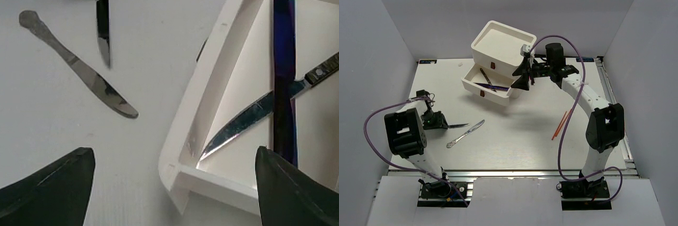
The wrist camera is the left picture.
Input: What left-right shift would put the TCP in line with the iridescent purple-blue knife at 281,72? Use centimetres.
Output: Probably 8.7 centimetres to the right.
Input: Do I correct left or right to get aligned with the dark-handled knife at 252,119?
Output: Going by the photo, right.
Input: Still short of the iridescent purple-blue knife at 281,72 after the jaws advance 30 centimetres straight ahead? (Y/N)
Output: N
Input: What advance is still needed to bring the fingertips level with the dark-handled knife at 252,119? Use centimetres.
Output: I'd say 12.1 centimetres.
